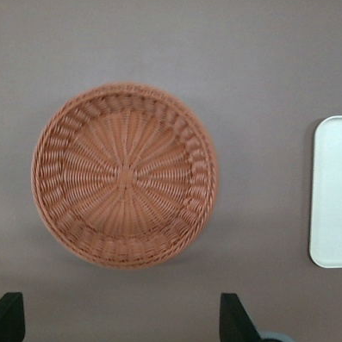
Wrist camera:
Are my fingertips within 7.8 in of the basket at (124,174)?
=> No.
